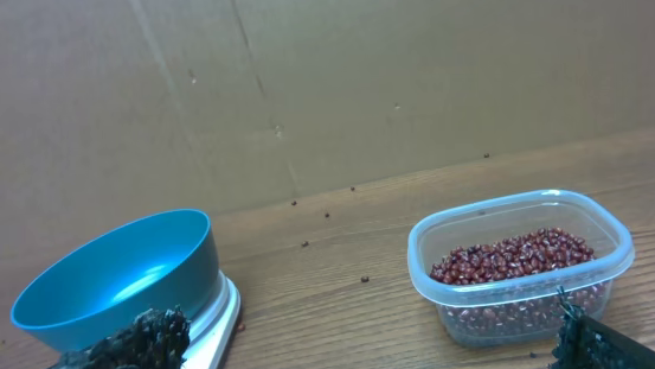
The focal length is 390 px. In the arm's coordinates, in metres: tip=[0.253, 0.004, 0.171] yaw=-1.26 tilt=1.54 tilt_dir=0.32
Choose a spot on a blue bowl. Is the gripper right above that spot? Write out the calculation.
Blue bowl: pixel (116, 280)
Where the gripper would land: below the image
Gap right in the image ≈ -0.319 m
Gap up in the image ≈ 0.252 m
Image right, in the arm's axes = (cos(yaw), sin(yaw)) = (cos(-1.26), sin(-1.26)) = (0.306, -0.952)
Image up, in the arm's axes = (-sin(yaw), cos(yaw)) = (0.952, 0.306)
Move = gap right · image right + gap up · image up = -0.319 · (0.306, -0.952) + 0.252 · (0.952, 0.306) = (0.142, 0.381) m
Goal = tip + move = (0.253, 0.004) + (0.142, 0.381) = (0.395, 0.385) m
Distance to move = √(0.142² + 0.381²) = 0.407 m
Lined up (within 0.02 m)? 0.407 ≥ 0.02, so no
